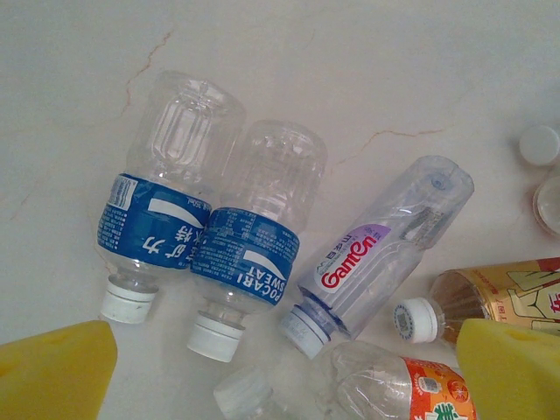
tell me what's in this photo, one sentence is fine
several plastic drink bottles with white or pale caps lie on a light surface with reddish crack-like lines, and two yellow gripper fingers show at the bottom corners.

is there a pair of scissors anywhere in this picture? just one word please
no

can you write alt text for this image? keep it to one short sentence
plastic drink bottles lying on a pale surface in front of a yellow gripper.

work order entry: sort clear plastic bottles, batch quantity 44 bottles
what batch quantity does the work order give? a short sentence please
the work order gives a batch quantity of 44 bottles.

The point at x=538, y=144 sideways from the fingers: how far?
Lining my fingers up with the point at x=538, y=144 takes a sideways move of 23.0 centimetres right.

